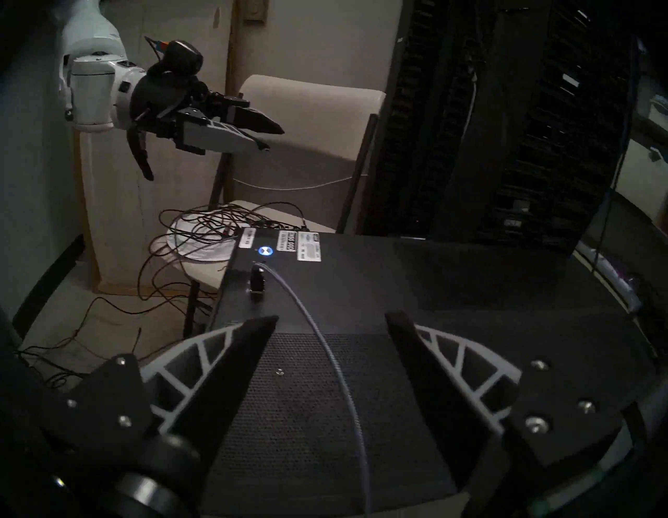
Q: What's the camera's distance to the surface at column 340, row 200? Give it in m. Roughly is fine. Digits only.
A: 1.24
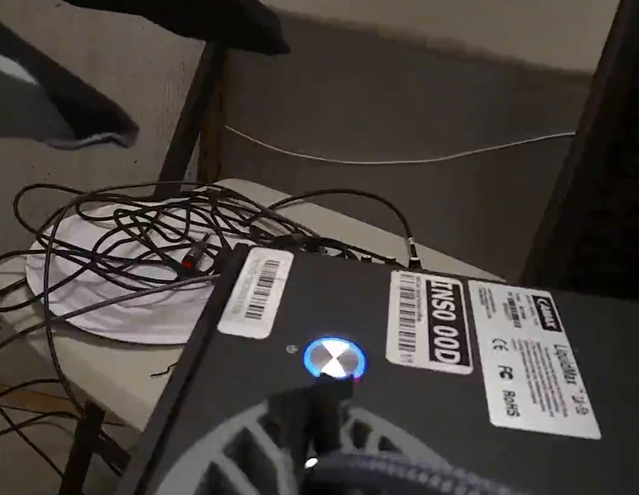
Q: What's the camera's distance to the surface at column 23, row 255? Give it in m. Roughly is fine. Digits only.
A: 0.56
